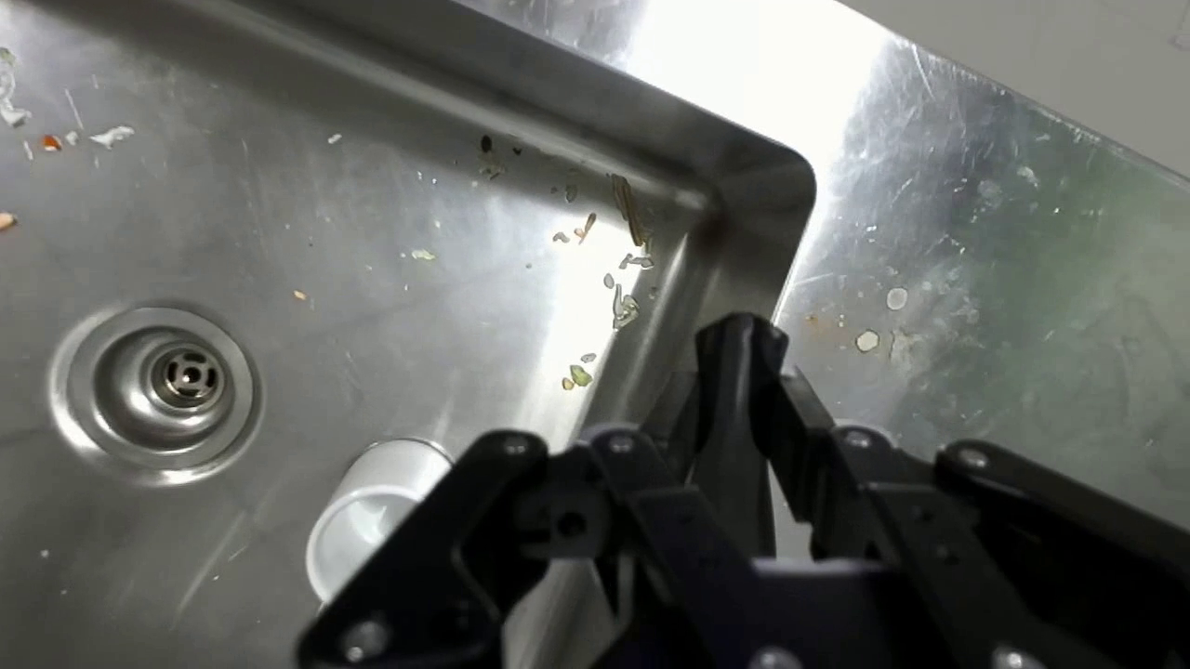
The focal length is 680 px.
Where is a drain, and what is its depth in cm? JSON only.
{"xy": [154, 393], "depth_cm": 46.6}
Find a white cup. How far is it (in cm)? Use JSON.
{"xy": [398, 470], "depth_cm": 42.7}
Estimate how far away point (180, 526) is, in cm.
47.4
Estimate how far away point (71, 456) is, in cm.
45.4
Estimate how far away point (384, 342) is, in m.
0.484
